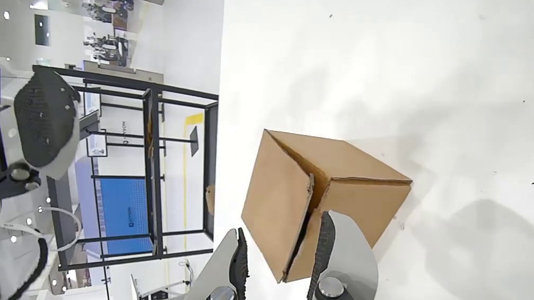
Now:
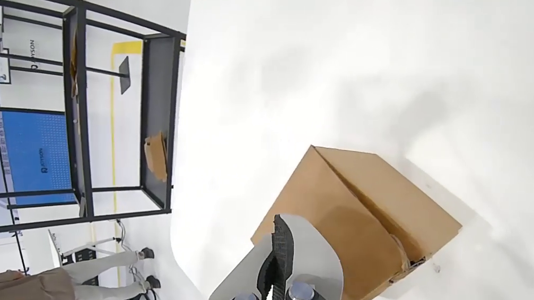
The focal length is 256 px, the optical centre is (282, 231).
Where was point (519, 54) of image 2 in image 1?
[428, 28]
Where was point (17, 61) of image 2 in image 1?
[112, 138]
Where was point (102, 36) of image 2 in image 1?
[176, 112]
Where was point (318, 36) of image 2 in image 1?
[298, 66]
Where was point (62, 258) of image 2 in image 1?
[140, 299]
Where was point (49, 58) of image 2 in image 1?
[136, 133]
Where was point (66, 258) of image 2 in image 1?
[143, 299]
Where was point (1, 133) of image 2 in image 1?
[100, 198]
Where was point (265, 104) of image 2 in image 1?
[269, 127]
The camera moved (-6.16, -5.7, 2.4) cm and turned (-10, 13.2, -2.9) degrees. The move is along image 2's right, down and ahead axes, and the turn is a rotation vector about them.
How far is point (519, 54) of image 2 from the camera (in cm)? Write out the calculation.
In image 1: (428, 28)
Lens distortion: too large to triangulate
Estimated depth ≈ 12.2 cm
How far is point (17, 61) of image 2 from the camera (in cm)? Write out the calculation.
In image 1: (112, 138)
Lens distortion: too large to triangulate
Estimated depth ≈ 233.9 cm
